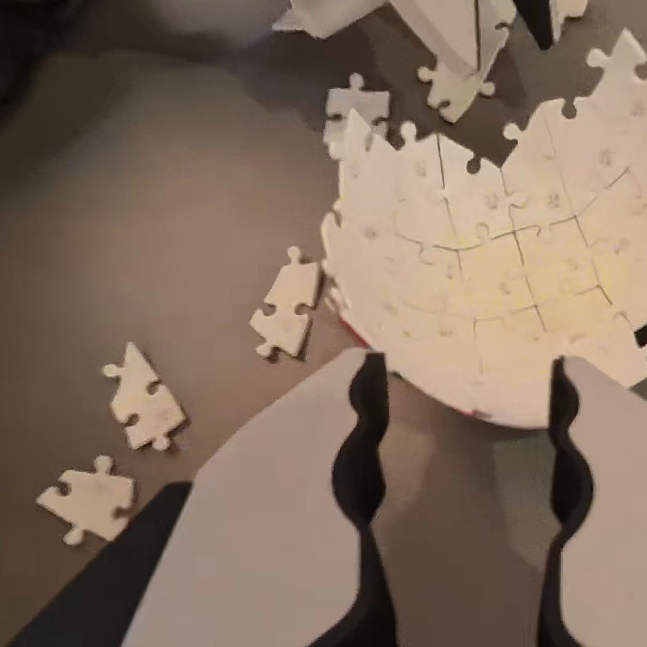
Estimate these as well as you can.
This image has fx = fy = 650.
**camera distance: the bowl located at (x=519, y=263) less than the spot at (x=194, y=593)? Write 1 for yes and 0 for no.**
0

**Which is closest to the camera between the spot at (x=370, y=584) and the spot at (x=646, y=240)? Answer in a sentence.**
Of the spot at (x=370, y=584) and the spot at (x=646, y=240), the one in front from the camera's view is the spot at (x=370, y=584).

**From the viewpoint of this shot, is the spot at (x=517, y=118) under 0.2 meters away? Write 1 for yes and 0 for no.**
0

